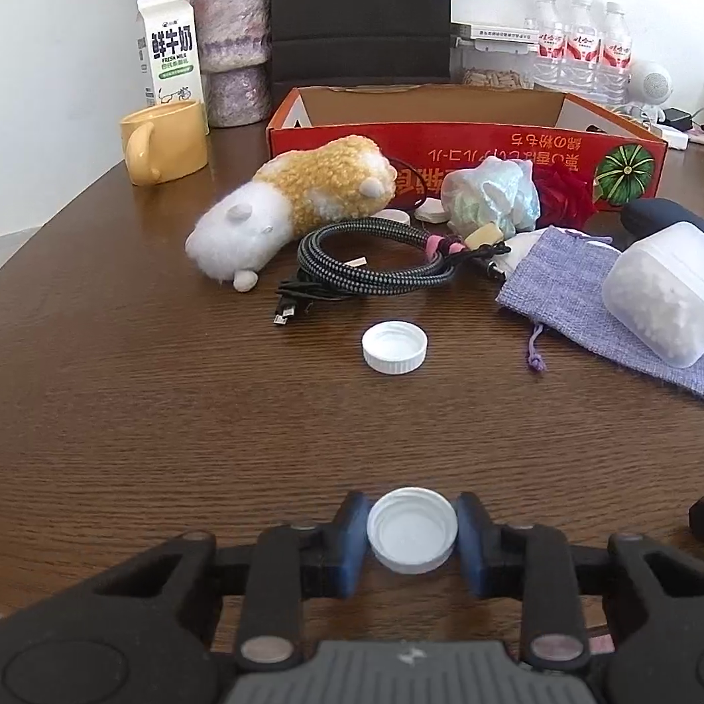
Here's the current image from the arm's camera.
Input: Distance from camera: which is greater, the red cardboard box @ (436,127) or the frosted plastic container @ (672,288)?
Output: The red cardboard box
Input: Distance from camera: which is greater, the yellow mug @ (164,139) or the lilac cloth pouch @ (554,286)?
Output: The yellow mug
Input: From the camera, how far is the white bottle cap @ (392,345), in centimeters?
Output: Roughly 22.8 cm
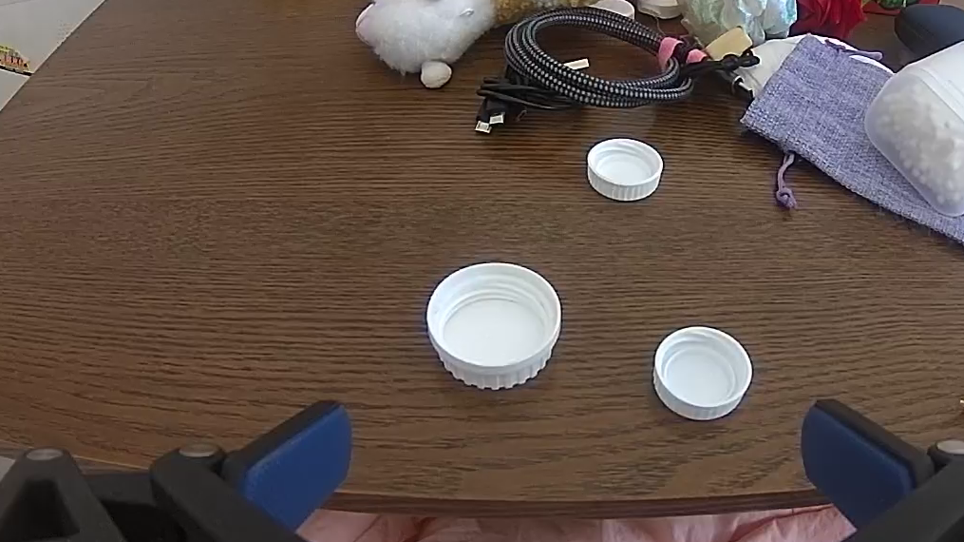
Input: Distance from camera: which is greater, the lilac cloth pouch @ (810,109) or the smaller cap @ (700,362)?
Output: The lilac cloth pouch
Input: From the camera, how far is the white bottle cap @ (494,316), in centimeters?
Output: Roughly 22.1 cm
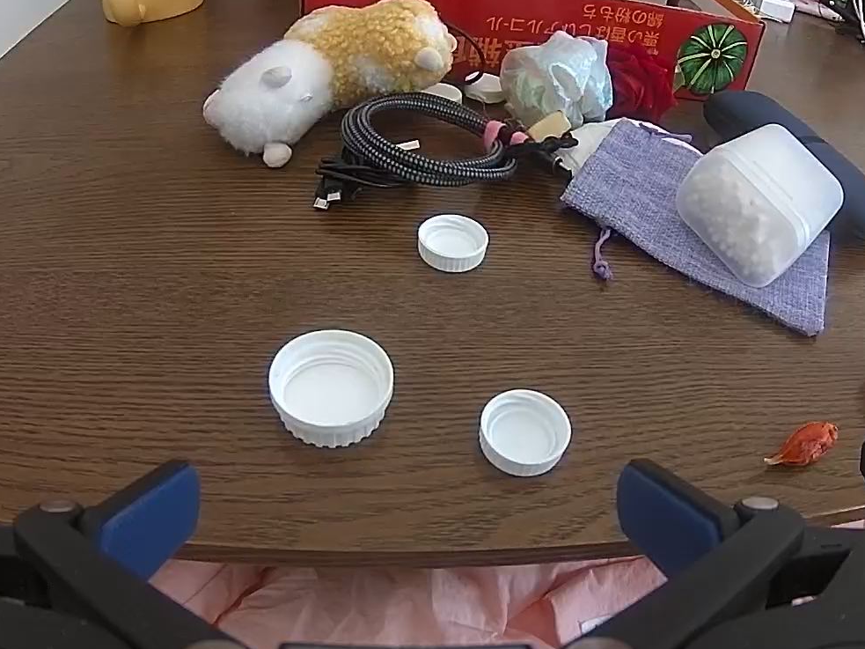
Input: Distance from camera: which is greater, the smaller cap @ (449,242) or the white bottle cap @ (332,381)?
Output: The smaller cap
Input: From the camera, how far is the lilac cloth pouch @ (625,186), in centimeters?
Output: Roughly 31.3 cm
